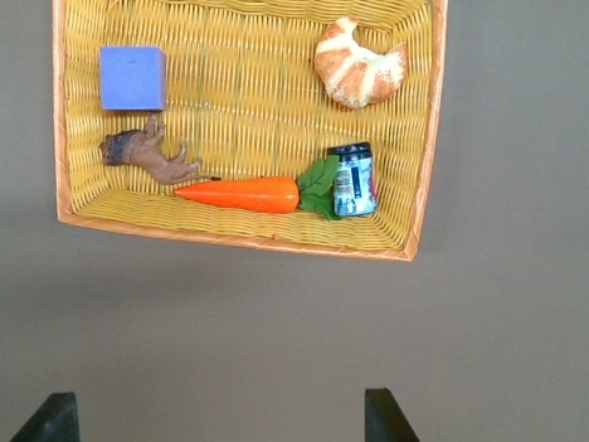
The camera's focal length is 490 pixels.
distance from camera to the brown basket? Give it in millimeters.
546 millimetres
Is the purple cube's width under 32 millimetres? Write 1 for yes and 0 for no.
0
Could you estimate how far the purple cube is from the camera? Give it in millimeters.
495 millimetres
